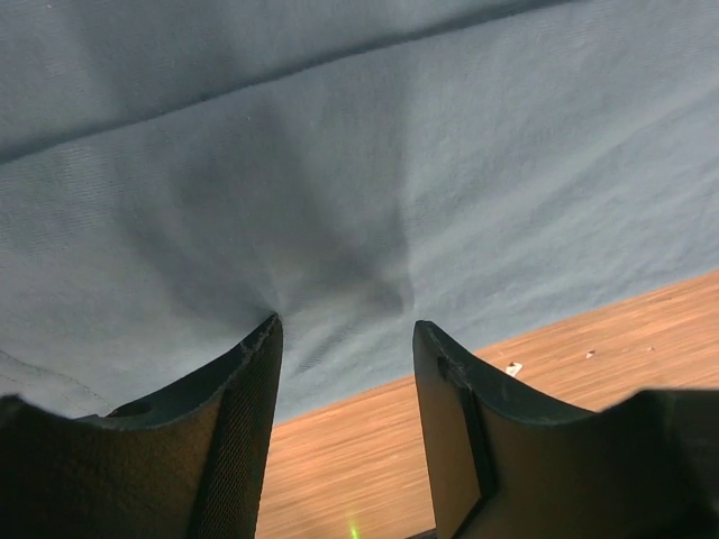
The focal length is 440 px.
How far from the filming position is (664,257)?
18.8cm

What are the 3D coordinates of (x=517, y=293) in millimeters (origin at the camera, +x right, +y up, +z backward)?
(63, -9, -176)

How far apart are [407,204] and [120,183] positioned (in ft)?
0.250

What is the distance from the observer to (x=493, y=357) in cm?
20.7

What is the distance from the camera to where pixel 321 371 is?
17.7 cm

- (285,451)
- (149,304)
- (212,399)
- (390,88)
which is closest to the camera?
(212,399)

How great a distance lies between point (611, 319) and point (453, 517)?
0.527ft

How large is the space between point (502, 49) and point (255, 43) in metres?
0.059

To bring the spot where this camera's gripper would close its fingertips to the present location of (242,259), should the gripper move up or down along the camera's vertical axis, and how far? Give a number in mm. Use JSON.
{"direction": "up", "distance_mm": 22}

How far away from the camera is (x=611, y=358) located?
0.795 feet

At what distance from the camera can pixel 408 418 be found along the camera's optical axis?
22.5 centimetres

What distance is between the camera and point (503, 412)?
0.230ft

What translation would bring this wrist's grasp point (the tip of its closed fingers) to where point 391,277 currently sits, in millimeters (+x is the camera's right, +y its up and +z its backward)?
(14, 16, -2)

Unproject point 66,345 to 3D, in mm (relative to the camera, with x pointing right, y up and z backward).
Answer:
(-90, -22, -133)

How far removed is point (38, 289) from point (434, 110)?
0.115m

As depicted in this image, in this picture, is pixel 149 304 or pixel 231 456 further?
pixel 149 304

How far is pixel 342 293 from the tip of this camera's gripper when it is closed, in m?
0.011

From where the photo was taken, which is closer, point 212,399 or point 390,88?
point 212,399

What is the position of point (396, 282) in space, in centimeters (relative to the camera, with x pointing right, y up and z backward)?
(1.2, -0.4, -15.4)

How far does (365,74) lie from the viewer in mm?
103

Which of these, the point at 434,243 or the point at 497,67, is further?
the point at 434,243

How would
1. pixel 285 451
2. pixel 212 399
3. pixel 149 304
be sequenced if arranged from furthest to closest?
pixel 285 451 > pixel 149 304 > pixel 212 399

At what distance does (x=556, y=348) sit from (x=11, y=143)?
0.222m

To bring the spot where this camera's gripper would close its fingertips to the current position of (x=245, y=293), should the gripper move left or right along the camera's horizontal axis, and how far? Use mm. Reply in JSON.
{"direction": "left", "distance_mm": 33}

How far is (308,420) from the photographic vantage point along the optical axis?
20.1 centimetres

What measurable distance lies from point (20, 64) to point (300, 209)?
0.067 m

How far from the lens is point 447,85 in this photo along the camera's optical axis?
0.110 metres
